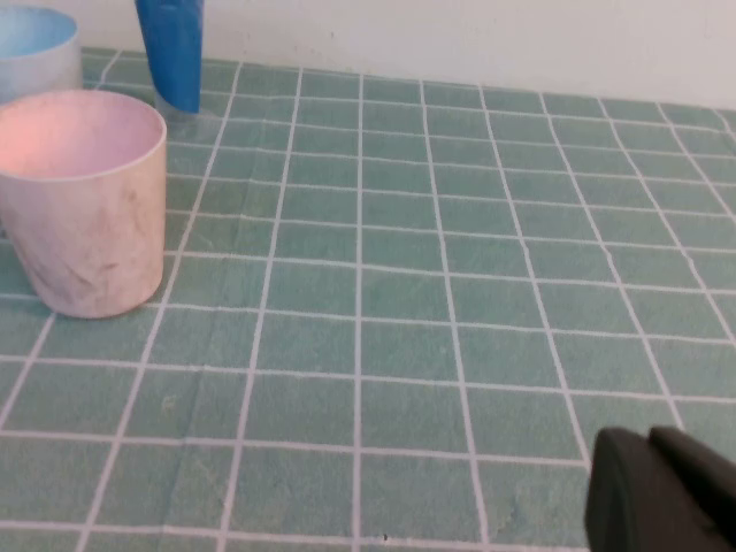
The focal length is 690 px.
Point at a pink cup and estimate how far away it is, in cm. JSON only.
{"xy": [84, 199], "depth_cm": 25.8}
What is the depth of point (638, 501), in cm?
8.8
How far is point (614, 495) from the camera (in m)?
0.098
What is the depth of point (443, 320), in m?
0.338
